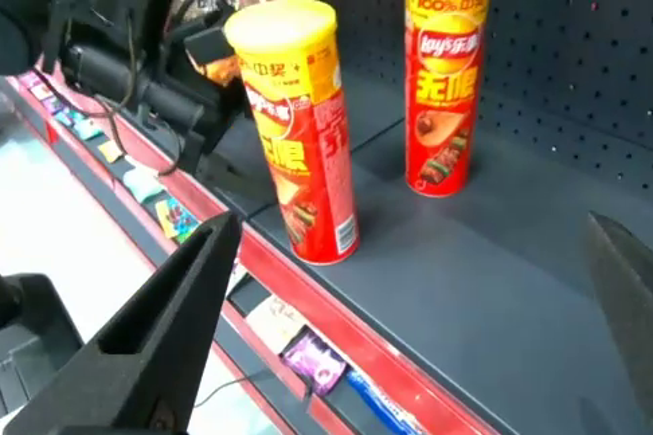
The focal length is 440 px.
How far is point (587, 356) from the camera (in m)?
0.328
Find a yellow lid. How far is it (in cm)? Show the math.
Position in the image: (276, 26)
Edge pixels: (225, 26), (335, 26)
Size in the image = 335 - 225 = 110 px
True size ~ 6.8 cm
Distance = focal length * true size / size in the image = 440 * 6.8 / 110 = 27.2 cm
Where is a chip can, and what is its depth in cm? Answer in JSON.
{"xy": [444, 20], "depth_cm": 32.6}
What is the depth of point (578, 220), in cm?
42.4
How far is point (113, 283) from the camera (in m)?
1.525
